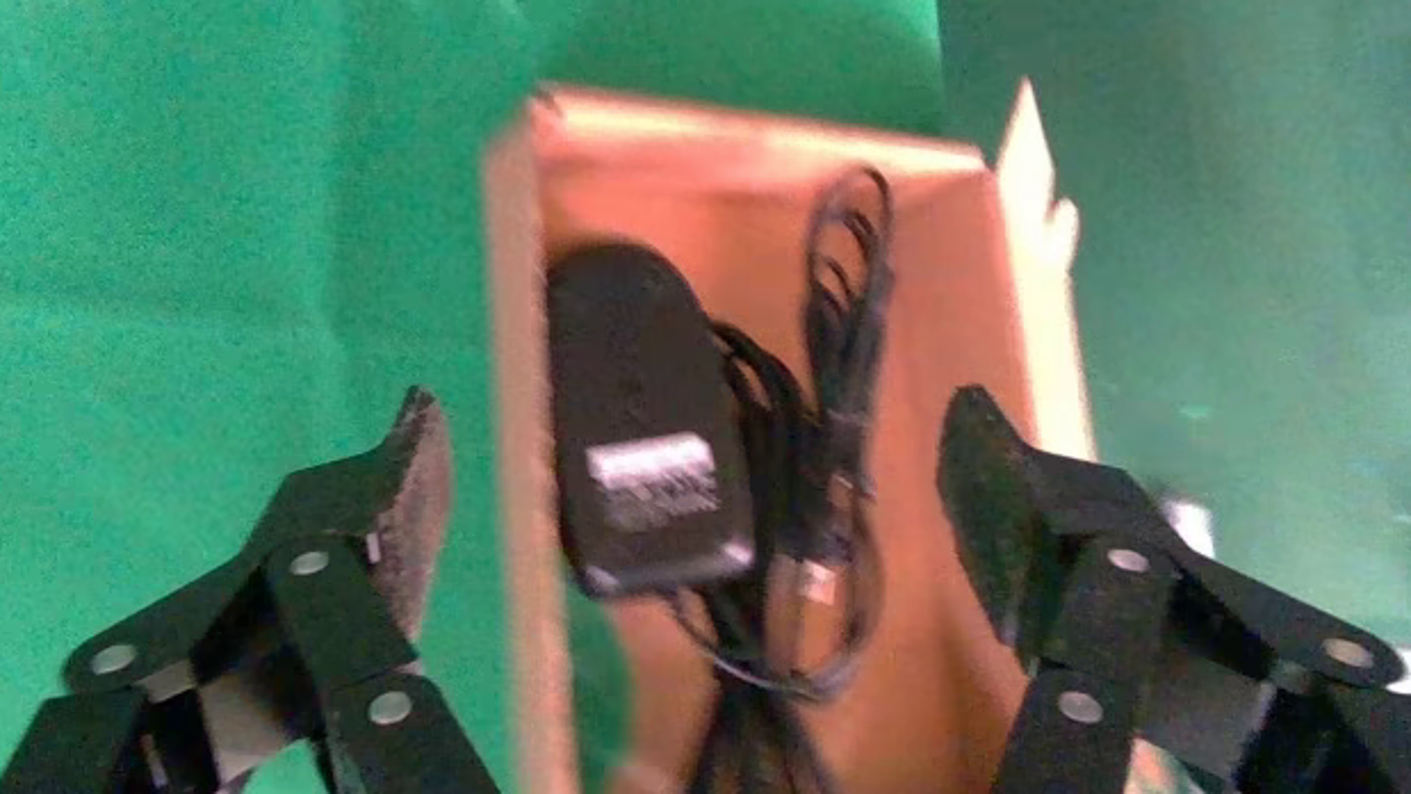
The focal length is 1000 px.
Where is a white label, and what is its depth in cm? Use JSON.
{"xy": [655, 464], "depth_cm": 31.0}
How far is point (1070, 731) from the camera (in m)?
0.083
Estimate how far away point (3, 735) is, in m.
0.241
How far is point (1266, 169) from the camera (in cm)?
57.9
